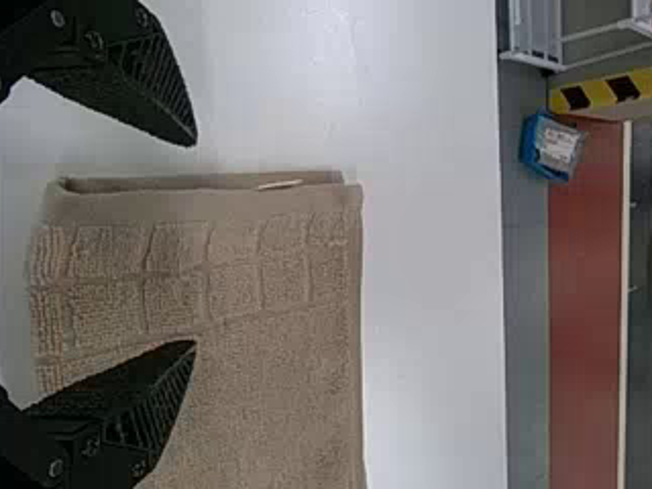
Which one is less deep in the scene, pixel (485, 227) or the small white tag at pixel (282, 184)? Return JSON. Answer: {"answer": "small white tag at pixel (282, 184)"}
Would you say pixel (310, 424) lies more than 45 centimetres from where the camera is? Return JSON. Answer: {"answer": false}
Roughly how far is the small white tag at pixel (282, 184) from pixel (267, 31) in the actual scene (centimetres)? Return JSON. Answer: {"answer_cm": 8.5}
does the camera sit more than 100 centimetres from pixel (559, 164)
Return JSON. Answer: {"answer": true}
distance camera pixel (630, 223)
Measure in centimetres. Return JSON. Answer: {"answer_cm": 254.2}
